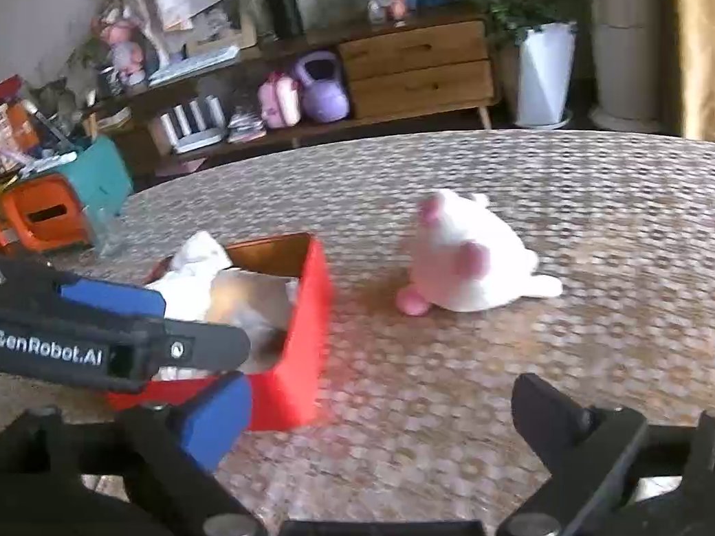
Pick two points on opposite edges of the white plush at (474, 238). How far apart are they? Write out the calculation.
True size ≈ 9.9 cm
Edge pixels: (471, 195), (480, 310)
Apparent size = √((480 - 471)² + (310 - 195)²) = 115 px
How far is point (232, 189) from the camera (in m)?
0.771
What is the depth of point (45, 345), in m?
0.123
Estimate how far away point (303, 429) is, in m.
0.376
